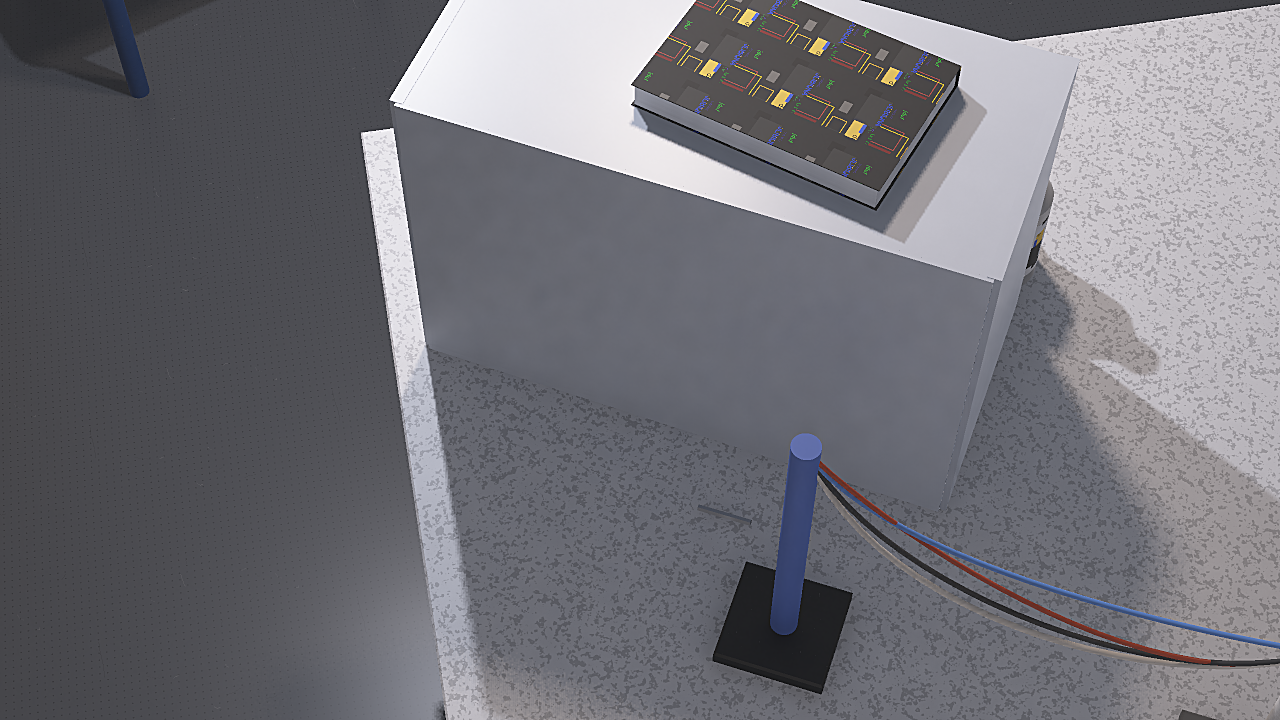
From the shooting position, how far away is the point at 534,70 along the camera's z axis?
1.587 metres

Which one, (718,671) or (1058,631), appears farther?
(718,671)

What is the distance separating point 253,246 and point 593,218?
125.9 cm

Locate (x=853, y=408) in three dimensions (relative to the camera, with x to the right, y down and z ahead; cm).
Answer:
(17.5, 4.0, 166.2)

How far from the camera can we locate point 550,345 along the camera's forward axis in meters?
1.756

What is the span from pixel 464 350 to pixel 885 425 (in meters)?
0.394

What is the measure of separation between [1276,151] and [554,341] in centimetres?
74.9

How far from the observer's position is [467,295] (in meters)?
1.742

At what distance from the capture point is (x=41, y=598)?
2441mm

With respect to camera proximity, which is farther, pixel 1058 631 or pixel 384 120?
pixel 384 120

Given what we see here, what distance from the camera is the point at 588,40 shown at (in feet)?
5.268

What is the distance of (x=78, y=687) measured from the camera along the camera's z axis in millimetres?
2375

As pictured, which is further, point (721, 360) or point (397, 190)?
point (397, 190)

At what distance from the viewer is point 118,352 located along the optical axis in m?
2.647

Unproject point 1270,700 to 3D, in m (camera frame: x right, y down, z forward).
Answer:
(0.509, 0.275, 1.639)

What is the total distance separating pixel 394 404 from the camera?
2601mm

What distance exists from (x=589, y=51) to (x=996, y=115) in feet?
1.053

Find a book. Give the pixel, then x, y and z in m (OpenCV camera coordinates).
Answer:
[799,91], at (0.121, -0.204, 1.544)
